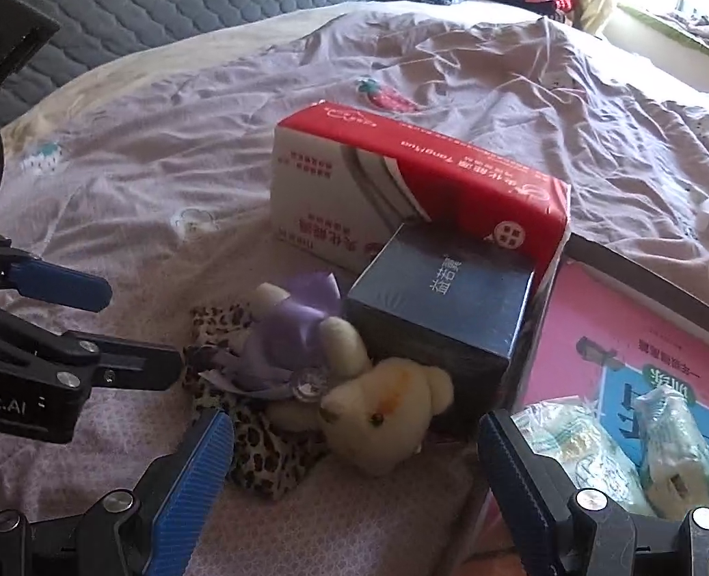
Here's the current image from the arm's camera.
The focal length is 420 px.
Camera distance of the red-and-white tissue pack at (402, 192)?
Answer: 0.225 m
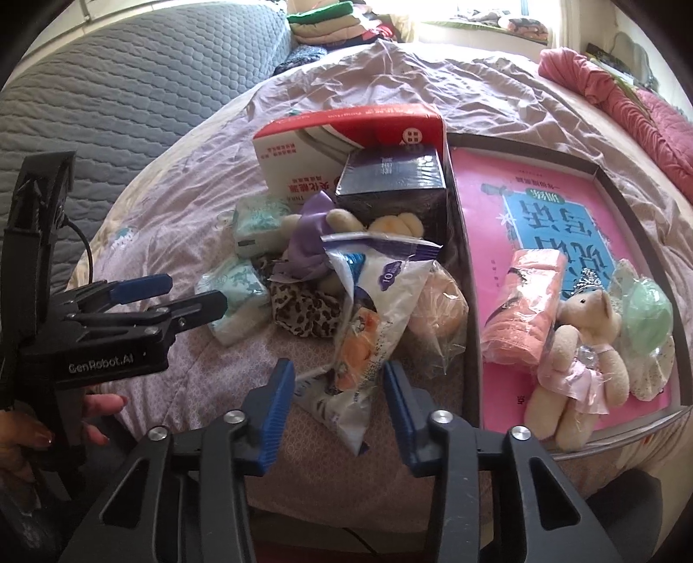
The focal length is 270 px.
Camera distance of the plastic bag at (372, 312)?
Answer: 0.128 m
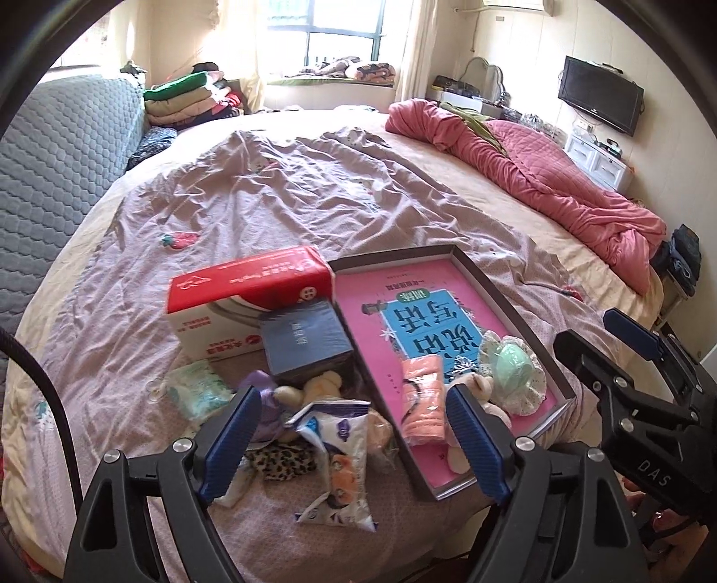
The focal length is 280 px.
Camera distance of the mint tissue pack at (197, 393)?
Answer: 0.223 m
